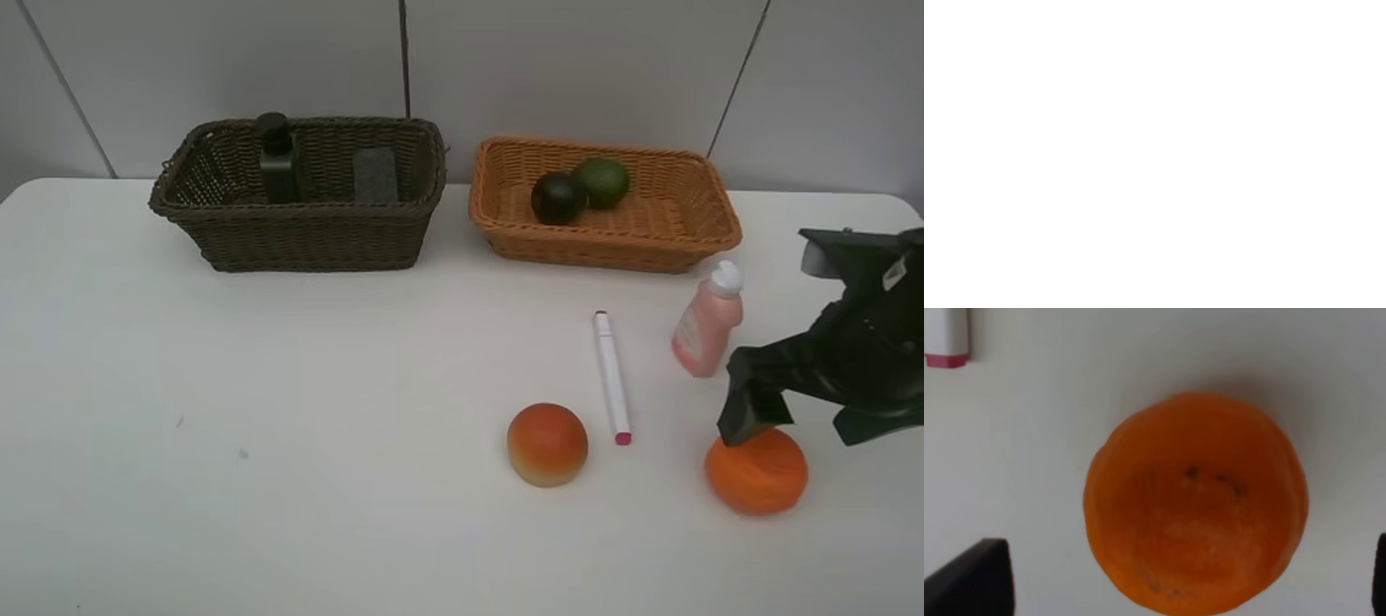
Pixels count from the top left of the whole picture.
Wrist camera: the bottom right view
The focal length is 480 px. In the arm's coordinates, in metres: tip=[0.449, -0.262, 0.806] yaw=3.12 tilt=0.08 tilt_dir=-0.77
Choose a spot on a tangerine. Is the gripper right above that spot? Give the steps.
Tangerine: pixel (1196, 503)
Going straight down, the gripper lands at: (1197, 509)
Offset right in the picture: about 0.000 m
Offset up in the picture: about 0.001 m
Picture right, in the arm's axes = (cos(yaw), sin(yaw)) = (cos(3.12), sin(3.12)) = (-1.000, 0.022)
Picture up, in the arm's axes = (-sin(yaw), cos(yaw)) = (-0.022, -1.000)
Move = offset right * picture right + offset up * picture up = 0.000 * (-1.000, 0.022) + 0.001 * (-0.022, -1.000) = (0.000, -0.001) m
Goal = tip + move = (0.449, -0.262) + (0.000, -0.001) = (0.449, -0.263) m
Length of the move = sqrt(0.000^2 + (-0.001)^2) = 0.001 m
Lined up (within 0.02 m)? 0.001 < 0.02, so yes
